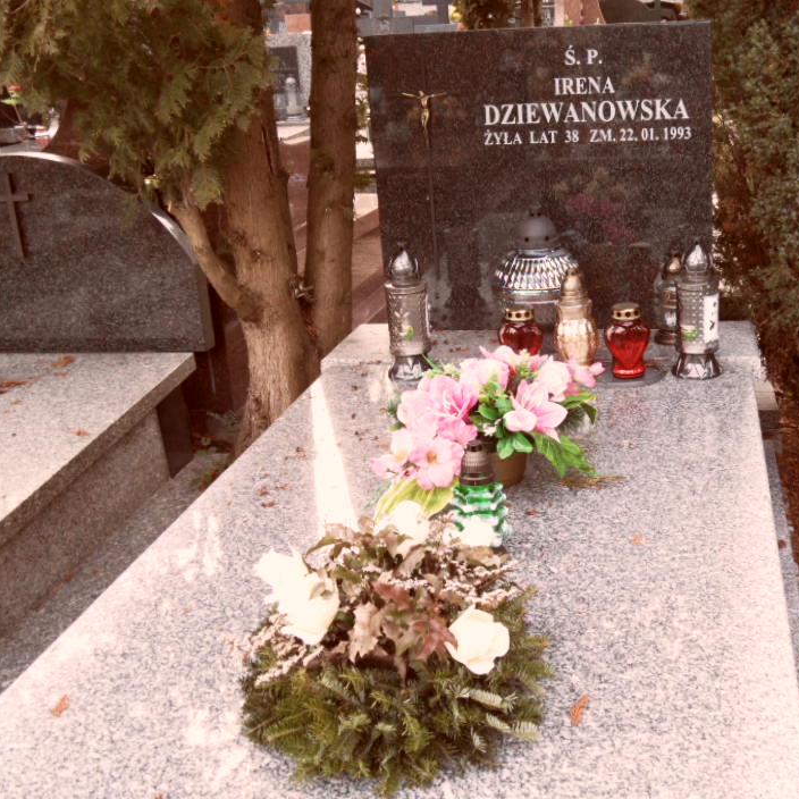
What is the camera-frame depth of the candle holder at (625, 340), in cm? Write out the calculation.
Edge pixels: (627, 302), (627, 379)
Actual span across the line of sight ~ 16.4 cm
Span in the image = 379 - 302 = 77 px
Focal length ~ 1070 px
Depth = focal length * actual span / span in the image = 1070 * 16.4 / 77 = 227.9 cm
